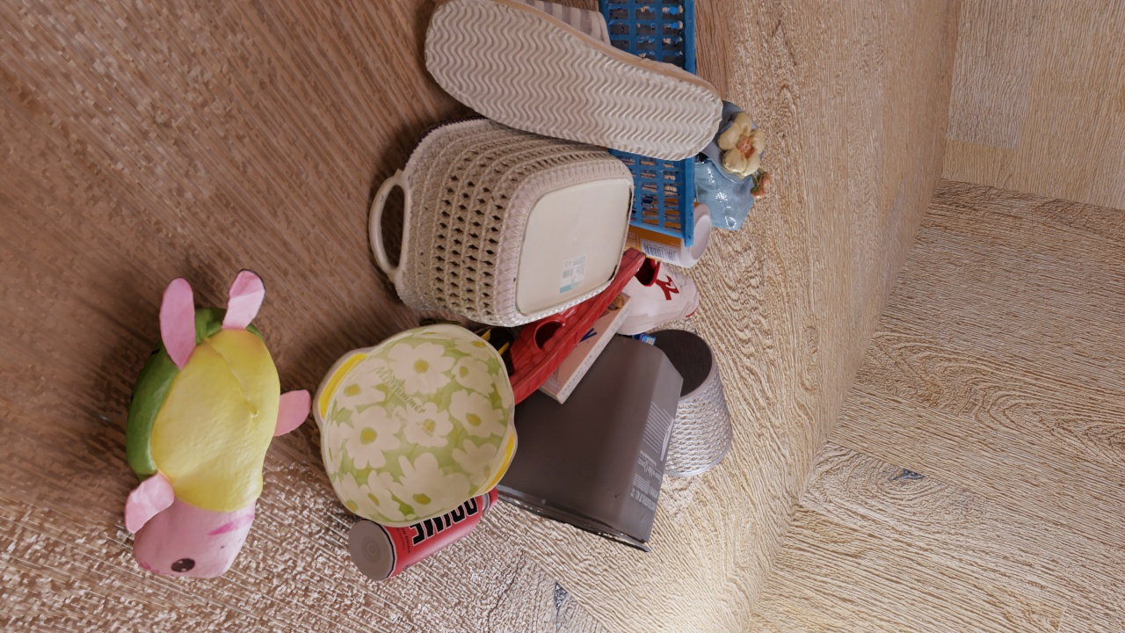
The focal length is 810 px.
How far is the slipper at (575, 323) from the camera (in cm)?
88.8
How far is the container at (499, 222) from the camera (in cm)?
76.5
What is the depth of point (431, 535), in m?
0.782
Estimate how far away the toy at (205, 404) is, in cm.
56.9
